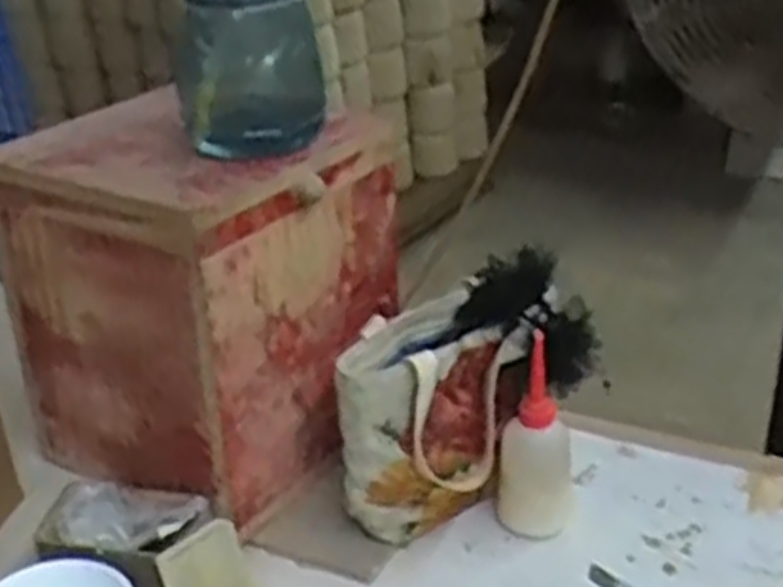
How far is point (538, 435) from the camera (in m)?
0.830
